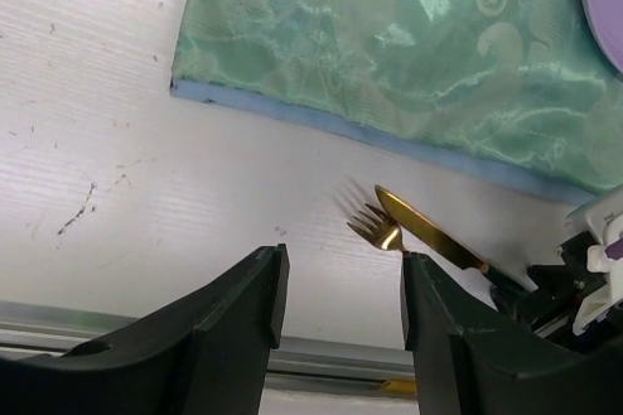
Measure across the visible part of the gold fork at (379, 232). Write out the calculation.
Physical size ≈ 2.5 cm
Edges: (371, 244), (391, 216)
Size in pixels = √((391 - 371)² + (244 - 216)²) = 34 px
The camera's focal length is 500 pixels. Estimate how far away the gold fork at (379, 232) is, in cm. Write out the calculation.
Distance from the camera = focal length · physical size / size in pixels = 500 · 2.5 / 34 = 36.8 cm
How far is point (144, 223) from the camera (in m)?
0.311
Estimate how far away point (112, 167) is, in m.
0.293
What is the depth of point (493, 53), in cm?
31.7
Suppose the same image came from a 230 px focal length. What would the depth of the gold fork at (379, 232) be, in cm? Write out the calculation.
Distance from the camera = focal length · physical size / size in pixels = 230 · 2.5 / 34 = 16.9 cm
